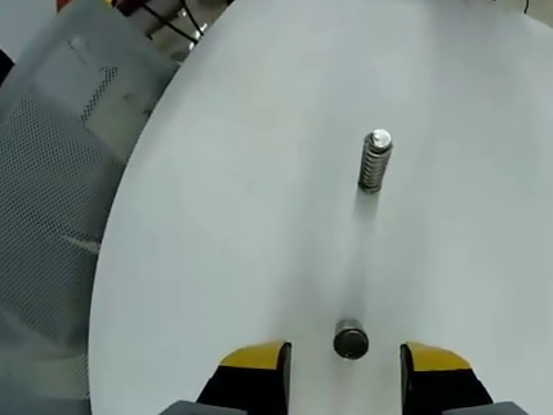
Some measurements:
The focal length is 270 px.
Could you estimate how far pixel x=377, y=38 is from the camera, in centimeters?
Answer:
It's roughly 23.6cm from the lens.
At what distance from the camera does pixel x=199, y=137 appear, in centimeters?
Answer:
Looks like 23.0cm.
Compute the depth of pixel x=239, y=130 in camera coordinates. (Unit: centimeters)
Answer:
22.2cm from the camera.
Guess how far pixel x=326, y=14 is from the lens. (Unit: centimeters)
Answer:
The camera is 26.6cm from pixel x=326, y=14.
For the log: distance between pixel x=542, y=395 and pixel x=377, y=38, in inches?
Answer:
Straight line: 14.6in.
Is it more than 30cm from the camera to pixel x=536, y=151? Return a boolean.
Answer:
false
